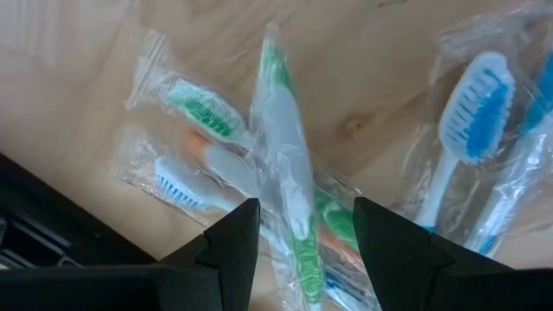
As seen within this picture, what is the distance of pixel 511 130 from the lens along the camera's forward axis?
0.315 ft

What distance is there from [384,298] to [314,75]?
76mm

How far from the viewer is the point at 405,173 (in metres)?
0.115

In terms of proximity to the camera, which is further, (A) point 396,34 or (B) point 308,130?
(B) point 308,130

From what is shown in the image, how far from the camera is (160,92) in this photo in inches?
4.72

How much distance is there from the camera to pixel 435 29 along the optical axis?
0.279 feet

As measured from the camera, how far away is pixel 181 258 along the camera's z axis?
0.203 ft

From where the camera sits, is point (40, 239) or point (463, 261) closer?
point (463, 261)

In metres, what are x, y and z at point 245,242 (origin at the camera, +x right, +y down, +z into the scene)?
(-0.010, 0.024, 0.081)

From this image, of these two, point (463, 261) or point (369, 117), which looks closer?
point (463, 261)

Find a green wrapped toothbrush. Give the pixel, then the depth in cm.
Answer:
[289, 190], 11.7 cm

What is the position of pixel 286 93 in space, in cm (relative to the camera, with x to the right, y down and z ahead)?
(0.3, -2.4, 10.5)

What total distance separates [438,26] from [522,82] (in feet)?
0.107

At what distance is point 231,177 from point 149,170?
0.051 metres

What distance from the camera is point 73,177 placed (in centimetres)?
16.5

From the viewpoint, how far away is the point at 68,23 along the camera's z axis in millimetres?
112

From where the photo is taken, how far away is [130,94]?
4.90 inches

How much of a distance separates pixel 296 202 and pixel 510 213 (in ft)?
0.285
